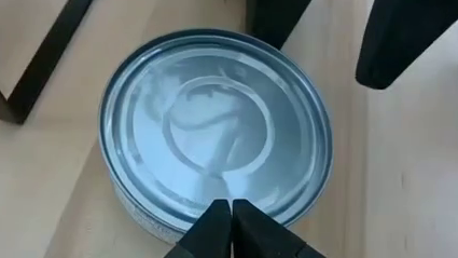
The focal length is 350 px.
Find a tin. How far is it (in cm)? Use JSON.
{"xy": [213, 119], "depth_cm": 11.2}
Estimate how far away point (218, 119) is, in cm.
11.3
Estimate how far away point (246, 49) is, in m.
0.124
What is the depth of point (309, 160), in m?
0.112
